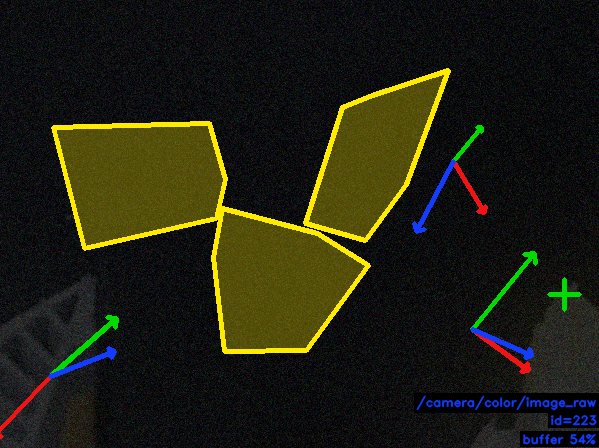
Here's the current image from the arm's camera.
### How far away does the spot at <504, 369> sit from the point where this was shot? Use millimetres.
~266 millimetres

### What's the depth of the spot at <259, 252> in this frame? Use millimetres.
~265 millimetres

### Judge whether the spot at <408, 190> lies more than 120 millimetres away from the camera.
Yep

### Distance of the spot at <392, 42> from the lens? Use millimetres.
~274 millimetres

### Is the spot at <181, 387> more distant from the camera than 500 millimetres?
Nope

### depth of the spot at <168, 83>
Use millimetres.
~268 millimetres

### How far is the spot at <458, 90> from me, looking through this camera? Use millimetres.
~274 millimetres

